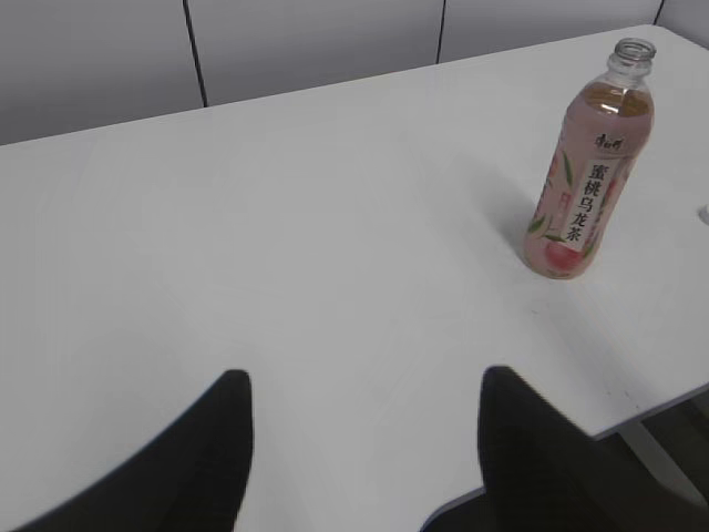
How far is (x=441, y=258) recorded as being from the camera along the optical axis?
0.515m

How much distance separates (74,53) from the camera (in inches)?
27.00

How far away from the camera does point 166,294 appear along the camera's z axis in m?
0.478

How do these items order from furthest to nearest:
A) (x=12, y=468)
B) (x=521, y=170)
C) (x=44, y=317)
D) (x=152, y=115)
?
1. (x=152, y=115)
2. (x=521, y=170)
3. (x=44, y=317)
4. (x=12, y=468)

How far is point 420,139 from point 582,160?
270 mm

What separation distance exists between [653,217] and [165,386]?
0.492m

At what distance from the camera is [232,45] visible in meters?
0.757

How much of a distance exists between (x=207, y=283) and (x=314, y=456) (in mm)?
190

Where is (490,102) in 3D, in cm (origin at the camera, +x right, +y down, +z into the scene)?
(18.2, -19.5, 73.5)

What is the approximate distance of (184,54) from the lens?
73.6cm

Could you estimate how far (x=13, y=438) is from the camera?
1.250 ft

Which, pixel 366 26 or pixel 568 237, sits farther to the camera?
pixel 366 26

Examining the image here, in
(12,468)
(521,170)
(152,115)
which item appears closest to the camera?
(12,468)

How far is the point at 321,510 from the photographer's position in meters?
0.347

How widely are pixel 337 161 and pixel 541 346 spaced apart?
0.311 metres

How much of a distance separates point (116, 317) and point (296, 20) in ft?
1.646

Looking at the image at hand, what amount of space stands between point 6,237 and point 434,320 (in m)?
0.415

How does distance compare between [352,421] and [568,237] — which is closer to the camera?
[352,421]

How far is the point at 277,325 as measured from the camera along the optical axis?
0.454 m

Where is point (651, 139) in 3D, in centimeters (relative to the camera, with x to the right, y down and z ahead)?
(36.3, -13.2, 67.2)

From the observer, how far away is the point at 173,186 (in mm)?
591

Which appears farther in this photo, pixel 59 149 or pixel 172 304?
pixel 59 149

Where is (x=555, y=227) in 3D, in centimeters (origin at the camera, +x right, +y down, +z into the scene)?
(17.3, -1.7, 47.1)
